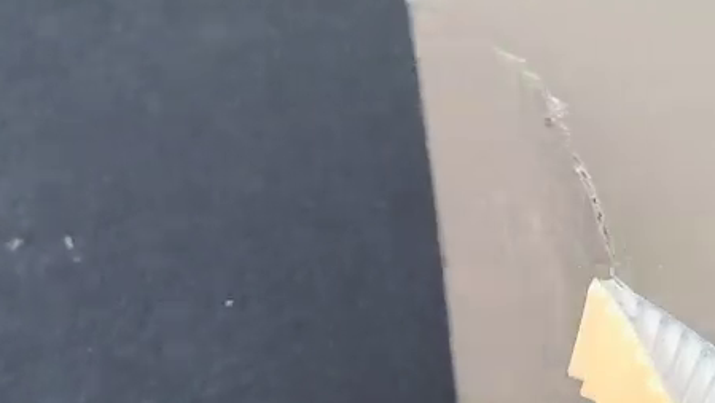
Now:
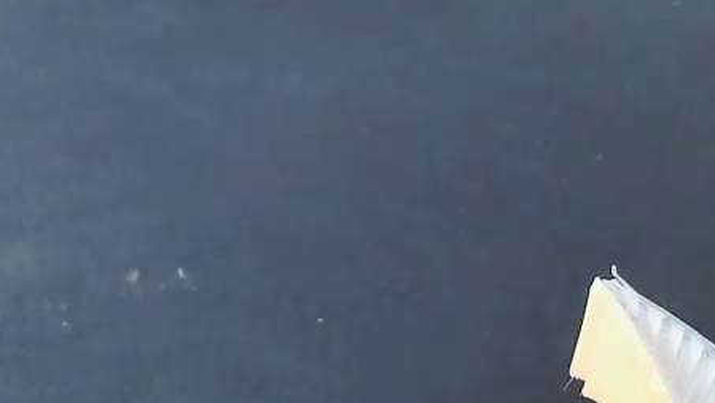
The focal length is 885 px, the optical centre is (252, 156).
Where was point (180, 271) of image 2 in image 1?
[67, 240]
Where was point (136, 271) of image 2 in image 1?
[17, 238]
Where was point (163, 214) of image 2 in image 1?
[55, 176]
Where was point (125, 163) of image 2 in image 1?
[13, 114]
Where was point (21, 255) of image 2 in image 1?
out of view
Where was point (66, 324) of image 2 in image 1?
out of view
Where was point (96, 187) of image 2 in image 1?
out of view
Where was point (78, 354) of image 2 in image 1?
out of view
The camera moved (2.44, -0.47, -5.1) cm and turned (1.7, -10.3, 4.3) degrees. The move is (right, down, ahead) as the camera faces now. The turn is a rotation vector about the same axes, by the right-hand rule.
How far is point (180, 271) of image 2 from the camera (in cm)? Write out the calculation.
Same point in image 1: (67, 240)
Lens distortion: small
Without the rotation = (67, 240) rotated by (-1.7, 10.3, -4.3) degrees = (236, 272)
Disparity in x = 236 - 180 = 56 px
Pixels from centre = 236 - 252 = -16 px
Depth = (focal length * move right - pixels from centre * move ahead) / disparity = (885 * 2.44 - (-16) * (-5.1)) / 56 = (2159.4 - 81.6) / 56 = 2077.8 / 56 = 37.1 cm
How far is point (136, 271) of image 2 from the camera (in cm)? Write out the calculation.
Same point in image 1: (17, 238)
Lens distortion: too large to triangulate
Depth: about 36.4 cm
